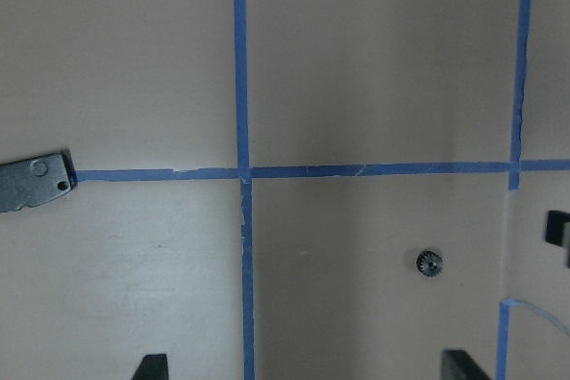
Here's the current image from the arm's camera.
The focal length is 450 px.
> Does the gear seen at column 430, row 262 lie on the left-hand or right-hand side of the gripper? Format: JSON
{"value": "right"}
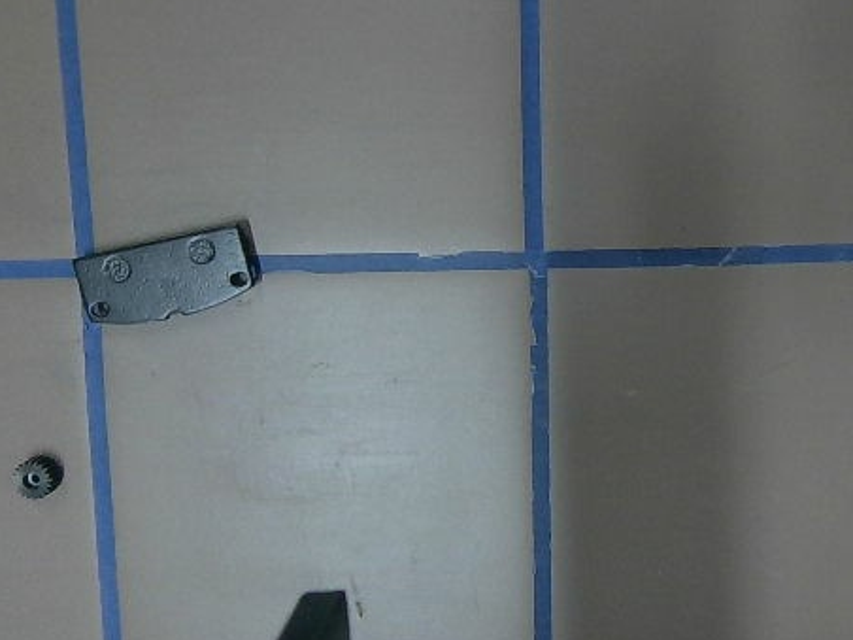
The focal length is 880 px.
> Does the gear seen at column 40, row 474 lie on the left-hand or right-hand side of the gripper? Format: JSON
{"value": "left"}
